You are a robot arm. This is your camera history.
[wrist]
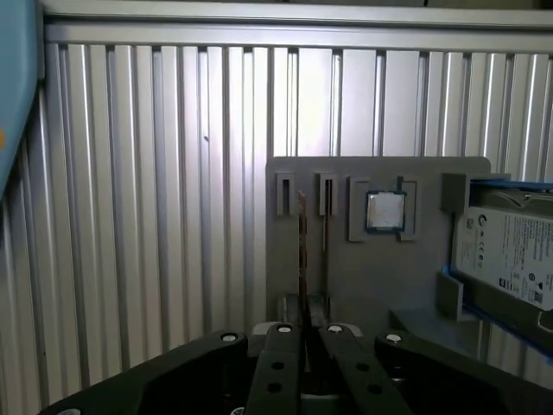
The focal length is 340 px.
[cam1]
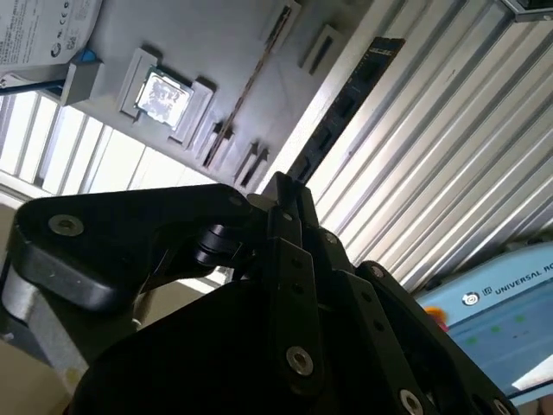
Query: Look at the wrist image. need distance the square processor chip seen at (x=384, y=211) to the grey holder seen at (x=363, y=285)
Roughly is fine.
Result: 7 cm.
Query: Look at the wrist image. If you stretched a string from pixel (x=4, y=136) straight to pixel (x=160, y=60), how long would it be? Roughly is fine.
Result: 14 cm.
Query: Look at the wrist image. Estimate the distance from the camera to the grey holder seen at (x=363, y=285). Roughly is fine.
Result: 32 cm.
